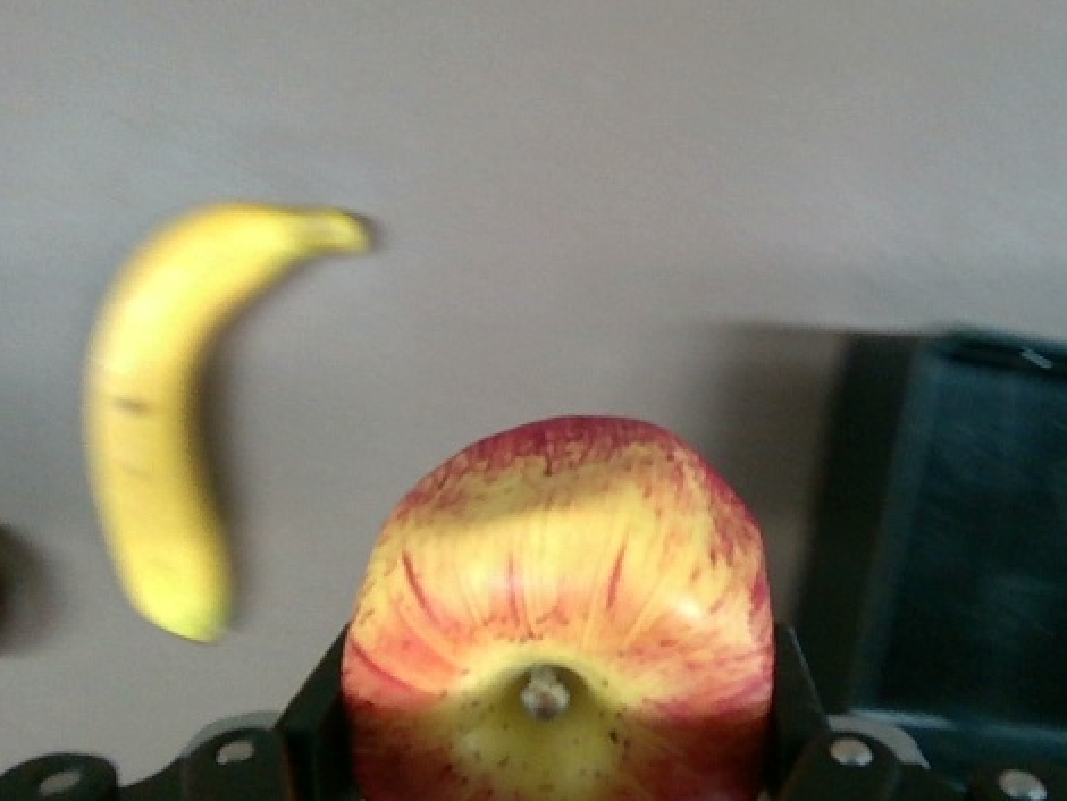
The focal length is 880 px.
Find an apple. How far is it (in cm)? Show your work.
Pixel: (557, 650)
Endpoints: (343, 655), (773, 655)
Size in pixels = 773 - 343 = 430 px
Real size: about 6.3 cm
Distance from the camera = focal length * real size / size in pixels = 880 * 6.3 / 430 = 12.9 cm
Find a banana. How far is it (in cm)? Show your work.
Pixel: (219, 257)
Endpoints: (120, 581), (261, 205)
Size in pixels = sqrt((261 - 120)^2 + (581 - 205)^2) = 402 px
Real size: about 16.5 cm
Distance from the camera = focal length * real size / size in pixels = 880 * 16.5 / 402 = 36.1 cm
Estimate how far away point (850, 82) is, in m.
0.391
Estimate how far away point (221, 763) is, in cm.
10.9
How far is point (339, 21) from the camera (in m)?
0.367
